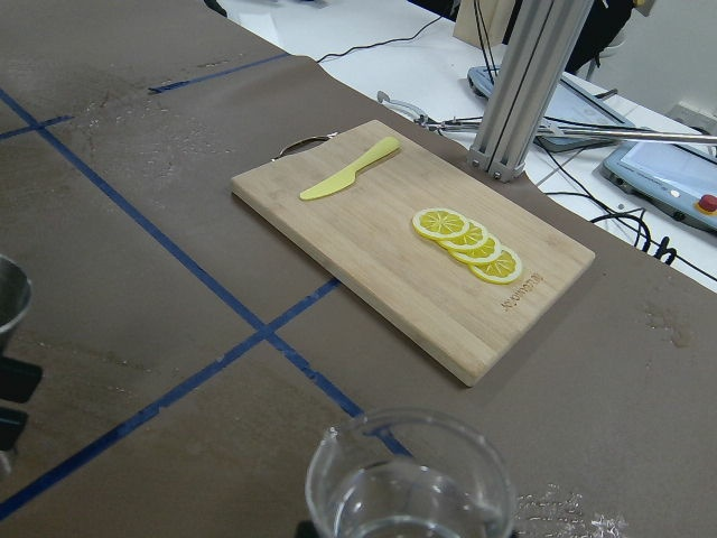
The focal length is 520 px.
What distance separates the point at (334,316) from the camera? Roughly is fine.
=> 47 cm
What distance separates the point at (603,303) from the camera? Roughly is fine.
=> 53 cm
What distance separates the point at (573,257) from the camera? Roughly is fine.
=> 55 cm
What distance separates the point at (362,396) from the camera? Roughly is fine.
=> 41 cm
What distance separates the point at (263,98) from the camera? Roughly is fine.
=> 73 cm
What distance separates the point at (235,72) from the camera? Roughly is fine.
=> 77 cm
